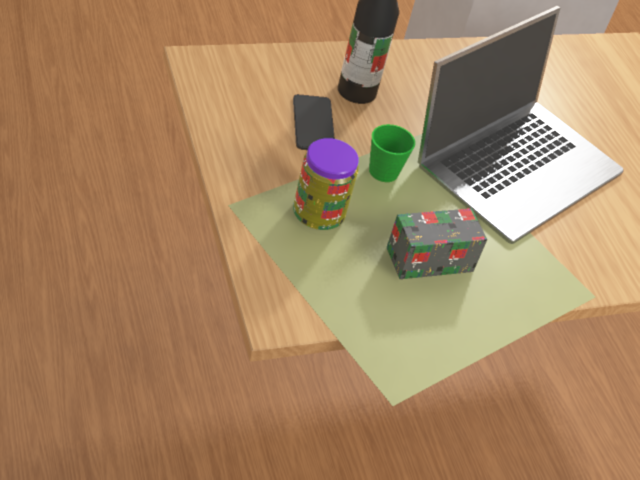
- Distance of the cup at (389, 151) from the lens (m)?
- Around 1.78 m.
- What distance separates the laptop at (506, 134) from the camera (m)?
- Around 1.89 m.
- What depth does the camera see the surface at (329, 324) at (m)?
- Around 1.53 m.
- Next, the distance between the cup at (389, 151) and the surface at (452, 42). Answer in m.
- Around 0.42 m.
